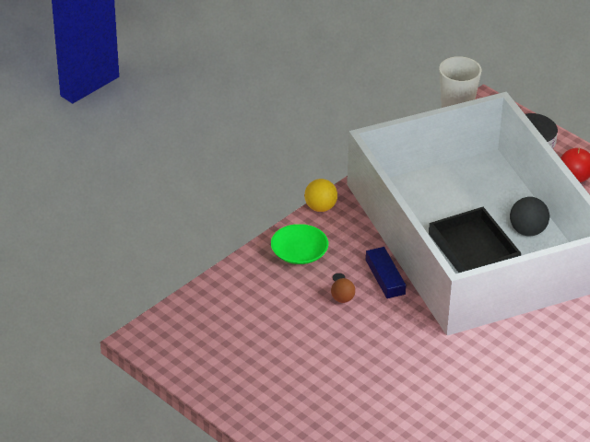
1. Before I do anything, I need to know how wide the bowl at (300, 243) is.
0.3 ft wide.
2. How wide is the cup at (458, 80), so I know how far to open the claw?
Close to 0.2 ft.
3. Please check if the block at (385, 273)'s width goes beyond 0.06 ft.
yes
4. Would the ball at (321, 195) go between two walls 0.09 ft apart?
no
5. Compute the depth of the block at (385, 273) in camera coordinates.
That's 10.0 ft.
